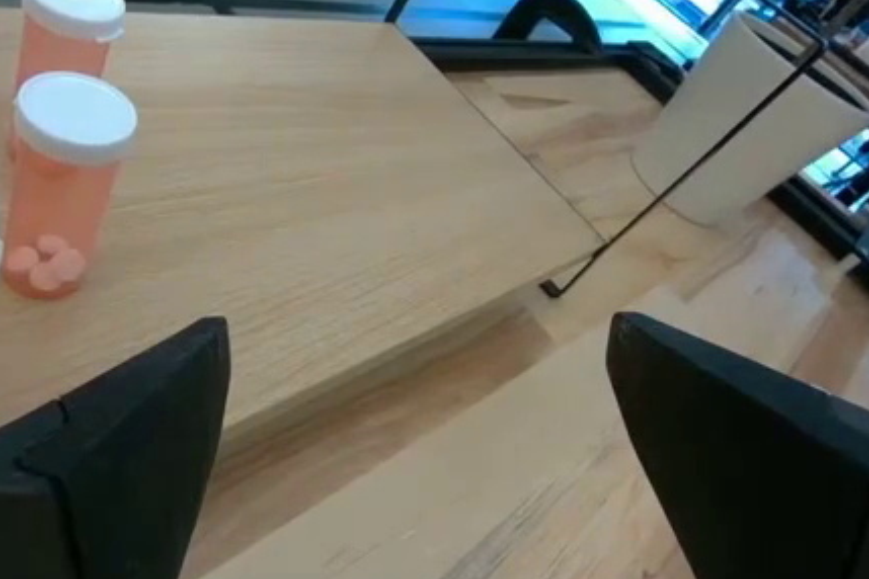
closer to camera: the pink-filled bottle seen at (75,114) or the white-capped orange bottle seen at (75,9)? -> the pink-filled bottle
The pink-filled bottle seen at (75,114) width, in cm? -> approximately 2.3 centimetres
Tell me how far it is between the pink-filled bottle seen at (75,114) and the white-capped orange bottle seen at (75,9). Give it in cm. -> approximately 4.3 centimetres
